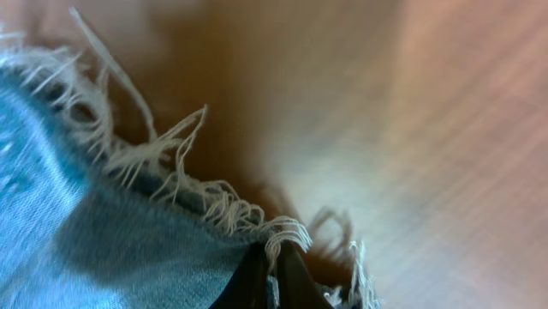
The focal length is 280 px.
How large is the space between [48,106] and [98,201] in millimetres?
27

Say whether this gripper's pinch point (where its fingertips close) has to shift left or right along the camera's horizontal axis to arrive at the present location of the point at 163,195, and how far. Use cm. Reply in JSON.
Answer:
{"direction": "left", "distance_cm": 3.2}

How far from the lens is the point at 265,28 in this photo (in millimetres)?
72

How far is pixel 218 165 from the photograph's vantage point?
0.275ft

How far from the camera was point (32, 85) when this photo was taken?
2.66 inches

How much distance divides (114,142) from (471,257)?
14.7cm

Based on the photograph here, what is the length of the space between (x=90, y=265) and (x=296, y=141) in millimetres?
73

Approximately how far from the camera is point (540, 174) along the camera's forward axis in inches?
4.32

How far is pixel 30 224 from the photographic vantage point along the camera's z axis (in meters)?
0.078

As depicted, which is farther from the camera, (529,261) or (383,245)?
(529,261)

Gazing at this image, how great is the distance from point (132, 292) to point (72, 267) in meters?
0.019

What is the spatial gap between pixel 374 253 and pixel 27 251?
11.6 cm

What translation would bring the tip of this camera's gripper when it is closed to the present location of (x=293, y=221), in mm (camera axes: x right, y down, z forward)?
(8, -11, 1)

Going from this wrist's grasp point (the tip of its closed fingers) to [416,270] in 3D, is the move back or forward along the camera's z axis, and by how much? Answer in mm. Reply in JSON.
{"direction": "forward", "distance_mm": 23}

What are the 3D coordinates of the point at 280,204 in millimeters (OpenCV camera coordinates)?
(3, 17, 93)

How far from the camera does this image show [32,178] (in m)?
0.074

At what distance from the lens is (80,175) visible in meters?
0.074

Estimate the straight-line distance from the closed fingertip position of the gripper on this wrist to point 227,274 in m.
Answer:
0.016

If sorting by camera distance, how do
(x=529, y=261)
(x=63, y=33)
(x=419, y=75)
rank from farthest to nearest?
1. (x=529, y=261)
2. (x=419, y=75)
3. (x=63, y=33)

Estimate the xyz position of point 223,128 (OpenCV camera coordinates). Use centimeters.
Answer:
(-1.4, -0.7, 8.0)

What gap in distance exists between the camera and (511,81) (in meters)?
0.091

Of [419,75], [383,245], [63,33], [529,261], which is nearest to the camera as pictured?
[63,33]

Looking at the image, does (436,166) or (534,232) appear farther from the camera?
(534,232)

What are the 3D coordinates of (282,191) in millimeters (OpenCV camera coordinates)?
(4, 13, 92)

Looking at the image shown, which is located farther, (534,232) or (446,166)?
(534,232)

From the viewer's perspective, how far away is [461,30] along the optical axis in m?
0.082

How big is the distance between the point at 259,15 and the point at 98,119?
0.050 m
